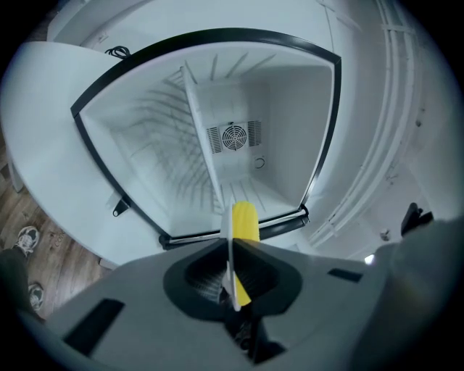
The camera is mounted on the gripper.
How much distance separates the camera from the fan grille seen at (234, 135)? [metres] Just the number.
0.337
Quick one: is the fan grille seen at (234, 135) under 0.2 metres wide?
Yes.
